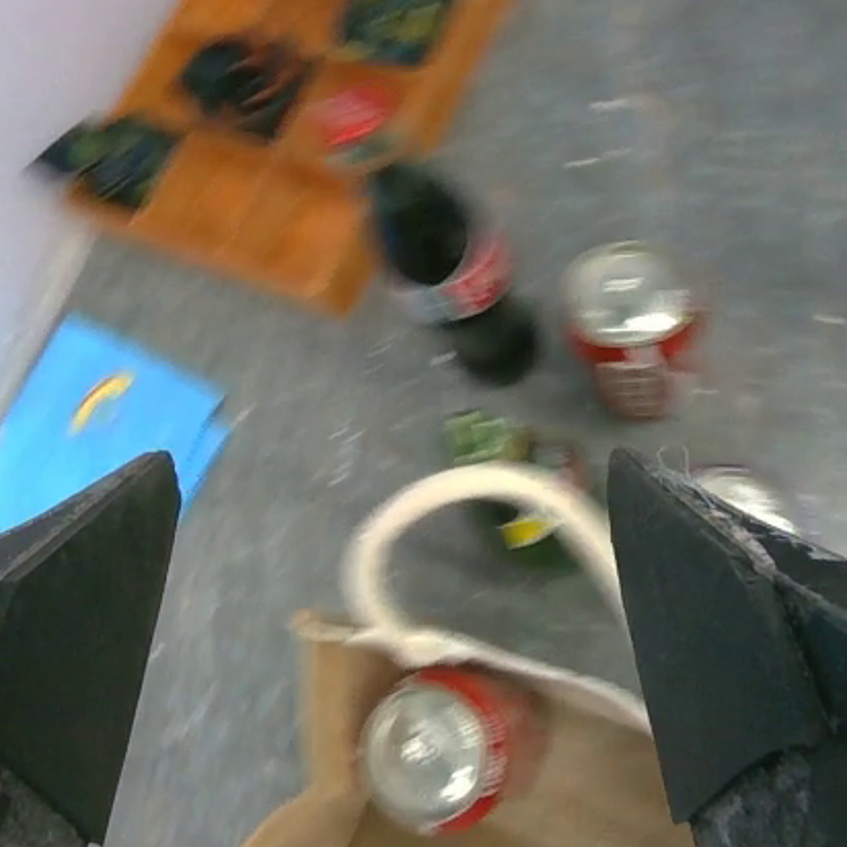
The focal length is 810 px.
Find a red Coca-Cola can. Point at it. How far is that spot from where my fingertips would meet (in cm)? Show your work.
Where the fingertips would meet: pixel (388, 464), depth ≈ 14.9 cm
Red Coca-Cola can: pixel (455, 737), depth ≈ 33.4 cm
Ahead = object depth - fingertip depth = 33.4 - 14.9 = 18.5 cm
Right of the fingertips ≈ 2.5 cm
Down from the fingertips ≈ 13.8 cm
Distance = sqrt(ahead^2 + right^2 + down^2) = sqrt(18.5^2 + 2.5^2 + 13.8^2) = 23.2 cm
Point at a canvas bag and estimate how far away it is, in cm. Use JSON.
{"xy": [597, 802], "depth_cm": 40.7}
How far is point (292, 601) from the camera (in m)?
0.502
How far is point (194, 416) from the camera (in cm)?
56.9
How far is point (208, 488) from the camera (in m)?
0.551
